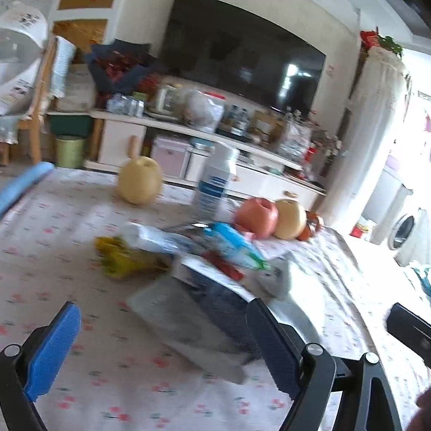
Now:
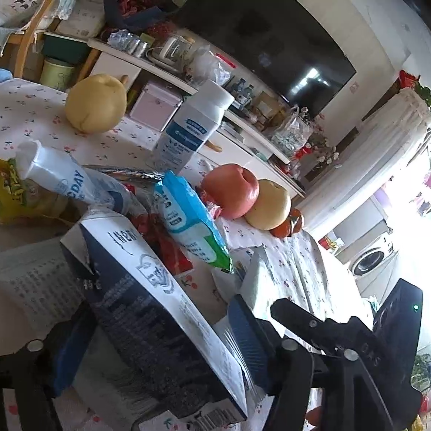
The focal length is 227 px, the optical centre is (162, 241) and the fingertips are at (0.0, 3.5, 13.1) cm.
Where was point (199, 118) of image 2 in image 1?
[218, 173]
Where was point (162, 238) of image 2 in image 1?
[220, 263]
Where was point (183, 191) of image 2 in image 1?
[226, 230]
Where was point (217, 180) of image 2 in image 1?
[244, 214]
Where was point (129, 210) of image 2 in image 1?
[196, 251]
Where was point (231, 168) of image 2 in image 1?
[252, 201]
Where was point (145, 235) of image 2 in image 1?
[213, 263]
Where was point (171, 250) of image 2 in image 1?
[228, 269]
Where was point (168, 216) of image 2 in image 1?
[222, 248]
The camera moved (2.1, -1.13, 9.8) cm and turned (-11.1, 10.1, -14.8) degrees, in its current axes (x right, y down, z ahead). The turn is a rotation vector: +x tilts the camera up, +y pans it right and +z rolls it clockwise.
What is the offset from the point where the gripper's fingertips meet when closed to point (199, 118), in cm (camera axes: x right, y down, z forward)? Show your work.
In image 1: (218, 173)
Lens distortion: too large to triangulate
Depth ≈ 23.3 cm
Right of the camera ≈ 4.3 cm
Down from the camera ≈ -14.2 cm
From the fingertips = (right, down, depth) - fingertips = (4.3, -14.2, 23.3) - (0.0, 3.5, 13.1) = (4.3, -17.7, 10.2) cm
Is that point where the fingertips would close? no
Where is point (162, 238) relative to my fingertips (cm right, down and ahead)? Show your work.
In image 1: (220, 263)
Lens distortion: too large to triangulate
Depth ≈ 17.4 cm
Right of the camera = (x - centre x) · depth / focal length = (162 - 162) · 17.4 / 227 = 0.0 cm
Down from the camera = (y - centre y) · depth / focal length = (238 - 241) · 17.4 / 227 = -0.2 cm
From the fingertips = (right, down, depth) - fingertips = (0.0, -0.2, 17.4) - (0.0, 3.5, 13.1) = (0.0, -3.7, 4.3) cm
Is that point where the fingertips would close? no
